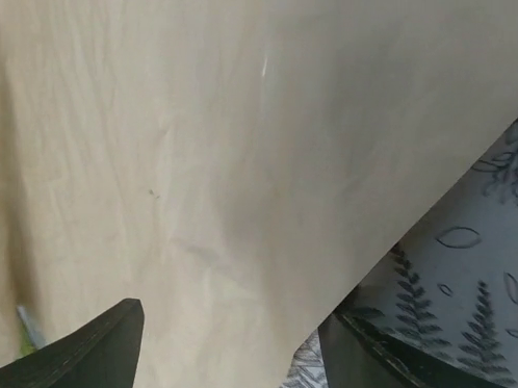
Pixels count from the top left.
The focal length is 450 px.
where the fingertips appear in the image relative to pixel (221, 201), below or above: below
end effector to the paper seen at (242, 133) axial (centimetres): 4.3
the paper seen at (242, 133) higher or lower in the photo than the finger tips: higher
